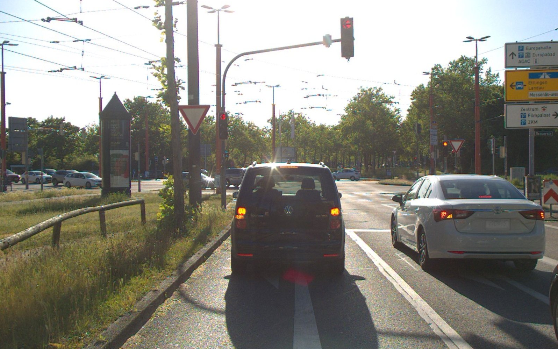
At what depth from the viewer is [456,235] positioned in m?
8.10

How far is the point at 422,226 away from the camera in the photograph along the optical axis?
936cm

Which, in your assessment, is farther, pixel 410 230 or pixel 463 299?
pixel 410 230

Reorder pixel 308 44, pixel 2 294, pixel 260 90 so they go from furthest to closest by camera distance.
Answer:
pixel 260 90 → pixel 308 44 → pixel 2 294

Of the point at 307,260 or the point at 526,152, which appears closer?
the point at 307,260

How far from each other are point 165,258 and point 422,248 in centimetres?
418

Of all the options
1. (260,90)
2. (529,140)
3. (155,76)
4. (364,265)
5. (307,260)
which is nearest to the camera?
(307,260)

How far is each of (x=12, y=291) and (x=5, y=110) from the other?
51.2 metres

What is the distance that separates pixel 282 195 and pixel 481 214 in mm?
3326

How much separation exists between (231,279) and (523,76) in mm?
18168

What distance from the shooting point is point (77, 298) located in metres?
6.06

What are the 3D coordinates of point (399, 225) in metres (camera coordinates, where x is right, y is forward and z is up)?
(2.42, 11.31, -0.98)

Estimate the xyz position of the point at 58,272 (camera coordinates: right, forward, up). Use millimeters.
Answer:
(-2486, 6453, -1055)

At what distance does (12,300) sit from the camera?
5.08 metres

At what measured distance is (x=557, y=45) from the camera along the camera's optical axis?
21.9 m

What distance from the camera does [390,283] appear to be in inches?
306

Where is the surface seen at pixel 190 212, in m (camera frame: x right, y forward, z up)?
(-2.04, 13.01, -0.83)

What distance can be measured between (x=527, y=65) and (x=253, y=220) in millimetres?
18011

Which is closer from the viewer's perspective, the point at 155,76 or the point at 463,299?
the point at 463,299

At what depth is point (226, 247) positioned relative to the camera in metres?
11.5

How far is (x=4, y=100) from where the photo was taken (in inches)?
2000

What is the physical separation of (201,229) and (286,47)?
7.19 metres

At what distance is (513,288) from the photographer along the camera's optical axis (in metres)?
7.46
